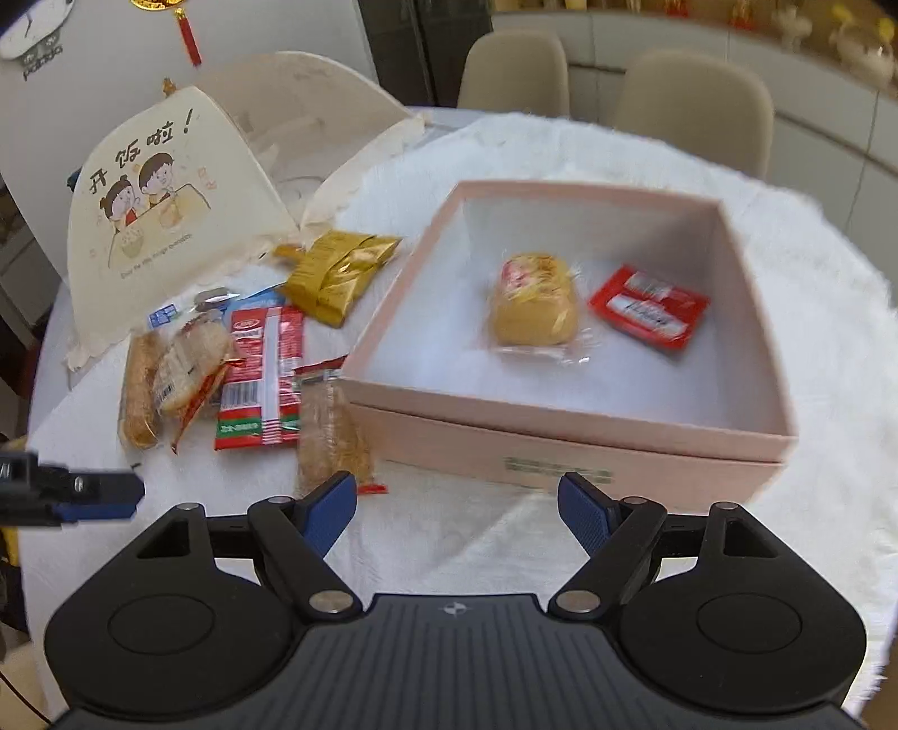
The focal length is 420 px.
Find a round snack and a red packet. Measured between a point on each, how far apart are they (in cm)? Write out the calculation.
Round snack: at (534, 300), depth ≈ 25.1 cm
Red packet: at (653, 310), depth ≈ 26.1 cm
Gap across the image ≈ 8.6 cm
Depth gap = 26.1 - 25.1 = 1.0 cm
Total distance = sqrt(gap across the image^2 + depth gap^2) = sqrt(8.6^2 + 1.0^2) = 8.7 cm
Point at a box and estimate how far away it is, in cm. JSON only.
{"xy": [693, 429], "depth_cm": 13.9}
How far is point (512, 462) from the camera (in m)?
0.188
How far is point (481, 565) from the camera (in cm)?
18.5
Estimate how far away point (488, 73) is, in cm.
111.9
